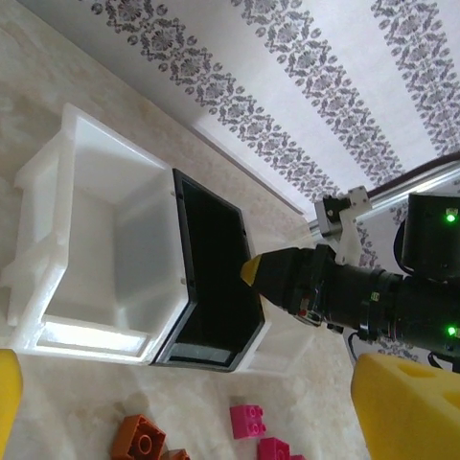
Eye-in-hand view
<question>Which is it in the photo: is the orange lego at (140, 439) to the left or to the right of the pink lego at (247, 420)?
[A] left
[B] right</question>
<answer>A</answer>
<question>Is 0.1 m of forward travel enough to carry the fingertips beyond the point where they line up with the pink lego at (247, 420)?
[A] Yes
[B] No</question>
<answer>B</answer>
